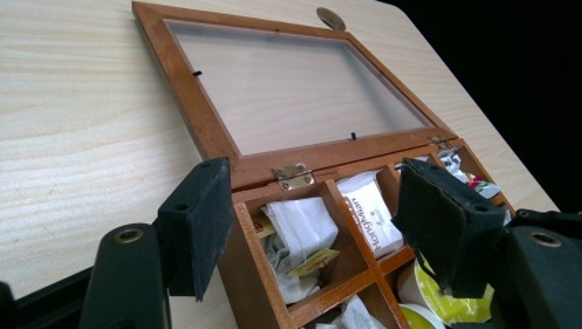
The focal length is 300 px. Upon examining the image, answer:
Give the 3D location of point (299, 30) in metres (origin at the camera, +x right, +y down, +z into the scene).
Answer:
(0.010, -0.150, 0.333)

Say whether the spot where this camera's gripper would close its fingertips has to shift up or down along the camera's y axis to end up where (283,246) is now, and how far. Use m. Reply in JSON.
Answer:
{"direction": "down", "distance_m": 0.036}

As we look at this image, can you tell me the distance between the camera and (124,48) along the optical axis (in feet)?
0.74

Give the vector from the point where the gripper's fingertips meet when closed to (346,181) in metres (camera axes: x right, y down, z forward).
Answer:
(0.027, 0.004, 0.086)

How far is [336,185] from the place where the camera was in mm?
195

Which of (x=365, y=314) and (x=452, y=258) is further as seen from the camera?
(x=365, y=314)

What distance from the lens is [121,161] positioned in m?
0.18

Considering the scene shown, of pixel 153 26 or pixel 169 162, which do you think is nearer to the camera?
pixel 169 162

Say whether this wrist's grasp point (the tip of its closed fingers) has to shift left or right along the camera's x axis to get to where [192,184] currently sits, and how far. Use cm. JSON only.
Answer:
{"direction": "left", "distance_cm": 3.7}

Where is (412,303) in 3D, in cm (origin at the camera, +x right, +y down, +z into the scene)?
(7.9, 9.0, 19.3)

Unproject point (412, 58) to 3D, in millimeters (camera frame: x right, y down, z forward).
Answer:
(199, -175, 487)

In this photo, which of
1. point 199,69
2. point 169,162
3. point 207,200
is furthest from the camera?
point 199,69

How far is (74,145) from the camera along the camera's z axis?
0.572ft

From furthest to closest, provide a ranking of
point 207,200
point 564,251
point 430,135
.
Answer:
point 430,135
point 207,200
point 564,251

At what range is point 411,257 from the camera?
183 mm

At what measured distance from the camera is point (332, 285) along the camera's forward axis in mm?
152

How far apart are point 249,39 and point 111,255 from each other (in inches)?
11.28

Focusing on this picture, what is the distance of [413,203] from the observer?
92mm

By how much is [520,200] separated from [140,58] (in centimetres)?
48.9

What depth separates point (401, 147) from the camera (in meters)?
0.24

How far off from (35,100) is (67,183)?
5.9cm

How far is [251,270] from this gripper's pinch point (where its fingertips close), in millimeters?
57

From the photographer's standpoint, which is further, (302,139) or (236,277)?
(302,139)

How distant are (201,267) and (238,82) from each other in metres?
0.22

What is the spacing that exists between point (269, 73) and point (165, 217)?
0.808 ft

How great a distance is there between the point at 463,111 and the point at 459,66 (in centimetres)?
24.2

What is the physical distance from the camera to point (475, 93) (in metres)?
0.63
